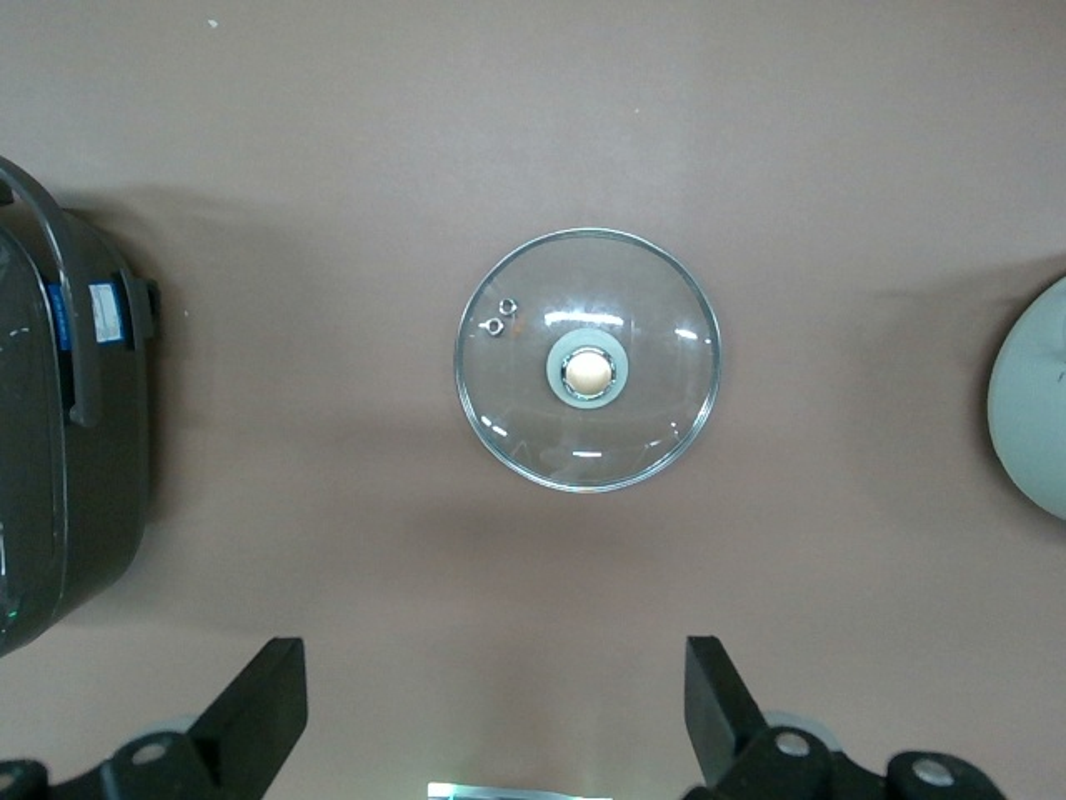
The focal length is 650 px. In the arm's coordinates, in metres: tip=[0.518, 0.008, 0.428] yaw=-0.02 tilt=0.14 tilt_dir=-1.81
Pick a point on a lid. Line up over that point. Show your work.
Lid: at (588, 359)
Spot straight below the gripper: (541, 368)
Gap right in the picture ≈ 0.042 m
Gap up in the picture ≈ 0.013 m
Picture right, in the arm's axes = (cos(yaw), sin(yaw)) = (cos(-0.02), sin(-0.02)) = (1.000, -0.020)
Picture up, in the arm's axes = (-sin(yaw), cos(yaw)) = (0.020, 1.000)
Move = gap right * picture right + gap up * picture up = 0.042 * (1.000, -0.020) + 0.013 * (0.020, 1.000) = (0.042, 0.012) m
New position = tip + move = (0.518, 0.008) + (0.042, 0.012) = (0.560, 0.020) m
Length of the move = sqrt(0.042^2 + 0.012^2) = 0.044 m
Lined up before moving (within 0.02 m)? 0.044 >= 0.02, so no
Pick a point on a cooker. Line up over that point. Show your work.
Cooker: at (59, 417)
Spot straight below the gripper: (541, 368)
Gap right in the picture ≈ -0.334 m
Gap up in the picture ≈ -0.002 m
Picture right, in the arm's axes = (cos(yaw), sin(yaw)) = (cos(-0.02), sin(-0.02)) = (1.000, -0.020)
Picture up, in the arm's axes = (-sin(yaw), cos(yaw)) = (0.020, 1.000)
Move = gap right * picture right + gap up * picture up = -0.334 * (1.000, -0.020) + (-0.002) * (0.020, 1.000) = (-0.334, 0.005) m
New position = tip + move = (0.518, 0.008) + (-0.334, 0.005) = (0.184, 0.013) m
Length of the move = sqrt((-0.334)^2 + 0.005^2) = 0.334 m
Lined up before moving (within 0.02 m)? 0.334 >= 0.02, so no
